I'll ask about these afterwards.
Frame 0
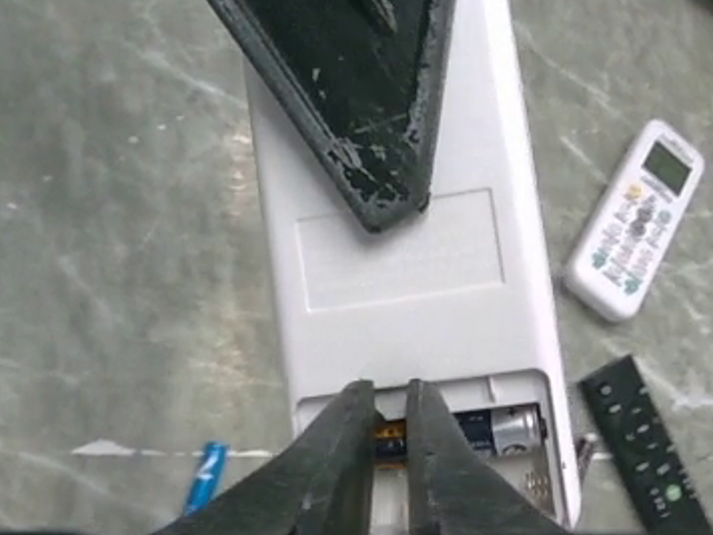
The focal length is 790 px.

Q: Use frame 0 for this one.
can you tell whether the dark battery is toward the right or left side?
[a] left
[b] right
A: b
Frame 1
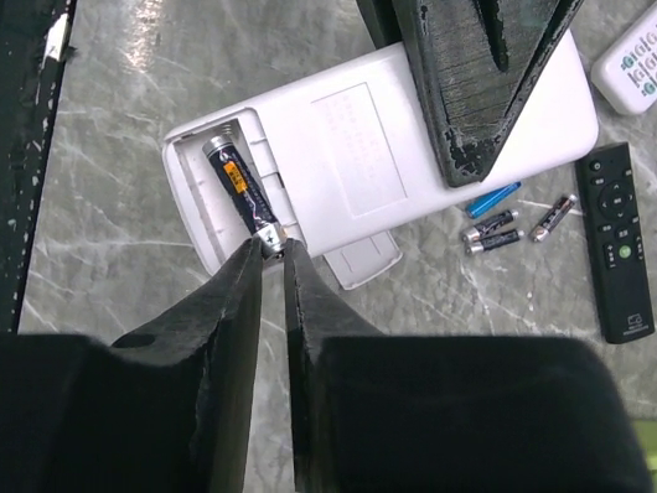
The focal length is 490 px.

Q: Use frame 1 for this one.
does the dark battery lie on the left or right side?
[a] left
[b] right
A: a
